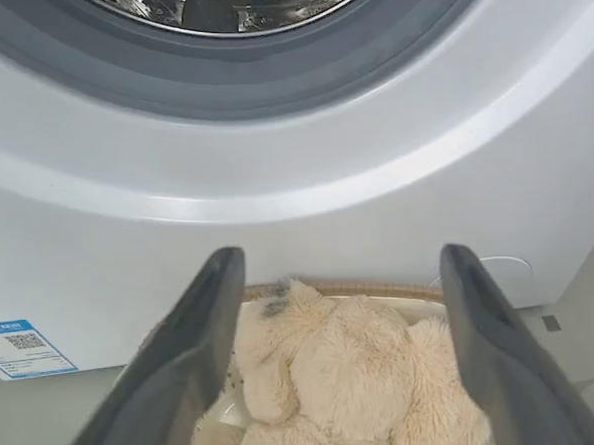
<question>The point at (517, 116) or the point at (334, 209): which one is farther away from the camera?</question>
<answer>The point at (334, 209), I'd say.</answer>
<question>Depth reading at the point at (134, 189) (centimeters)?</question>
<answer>Close to 36.8 cm.</answer>
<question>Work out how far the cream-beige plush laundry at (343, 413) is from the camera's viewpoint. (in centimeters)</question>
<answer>It's about 36.6 cm away.</answer>
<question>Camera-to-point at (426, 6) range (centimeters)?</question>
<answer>27.6 cm or so.</answer>
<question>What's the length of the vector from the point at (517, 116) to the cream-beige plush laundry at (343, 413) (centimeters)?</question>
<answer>roughly 25.0 cm</answer>
